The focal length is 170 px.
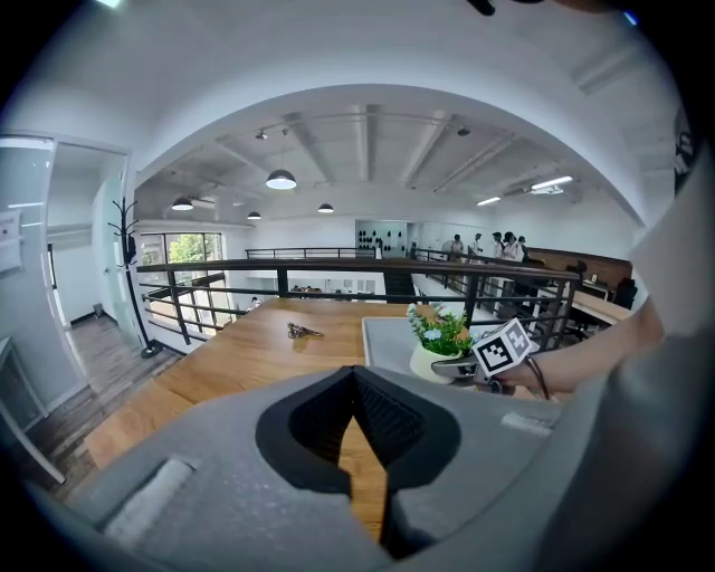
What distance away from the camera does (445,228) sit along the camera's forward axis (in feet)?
22.149

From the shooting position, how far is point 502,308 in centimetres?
228.3

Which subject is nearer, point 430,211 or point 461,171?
point 461,171

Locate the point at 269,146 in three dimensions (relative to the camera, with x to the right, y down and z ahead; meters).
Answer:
(-2.200, -3.511, 3.330)

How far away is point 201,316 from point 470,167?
10.039 metres

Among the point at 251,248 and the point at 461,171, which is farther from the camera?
the point at 251,248

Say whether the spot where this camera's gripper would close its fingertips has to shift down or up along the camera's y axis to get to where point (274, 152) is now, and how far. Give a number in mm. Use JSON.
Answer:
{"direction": "up", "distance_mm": 3626}

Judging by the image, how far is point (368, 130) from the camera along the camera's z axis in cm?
316.2

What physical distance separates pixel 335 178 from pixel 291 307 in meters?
6.681

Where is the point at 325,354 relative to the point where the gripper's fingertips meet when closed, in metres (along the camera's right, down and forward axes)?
(-0.104, 0.171, 0.396)

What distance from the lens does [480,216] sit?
6.197 meters

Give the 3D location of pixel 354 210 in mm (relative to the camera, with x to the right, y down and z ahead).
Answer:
(-51, -3091, 6765)

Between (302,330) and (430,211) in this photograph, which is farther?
(430,211)

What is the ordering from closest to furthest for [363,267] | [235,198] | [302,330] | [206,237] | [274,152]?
[302,330] < [363,267] < [274,152] < [235,198] < [206,237]

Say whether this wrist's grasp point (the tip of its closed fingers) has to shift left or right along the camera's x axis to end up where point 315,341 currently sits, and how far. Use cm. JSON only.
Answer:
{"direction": "left", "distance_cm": 15.2}

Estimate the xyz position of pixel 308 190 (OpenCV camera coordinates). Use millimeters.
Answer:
(-1967, -3921, 6411)

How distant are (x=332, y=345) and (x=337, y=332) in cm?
8.9

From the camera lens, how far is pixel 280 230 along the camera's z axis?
710.2 cm

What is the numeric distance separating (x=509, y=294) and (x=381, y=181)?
614.6 cm

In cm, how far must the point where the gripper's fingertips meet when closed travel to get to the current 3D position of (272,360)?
47.5

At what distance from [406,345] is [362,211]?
7.045m

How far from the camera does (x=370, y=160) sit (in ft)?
15.313

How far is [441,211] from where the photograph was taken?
256.37 inches

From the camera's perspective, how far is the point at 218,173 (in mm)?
3805

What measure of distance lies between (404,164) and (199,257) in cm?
860.6

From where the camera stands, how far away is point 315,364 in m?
0.459

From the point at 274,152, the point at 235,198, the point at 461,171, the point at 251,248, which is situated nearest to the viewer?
the point at 274,152
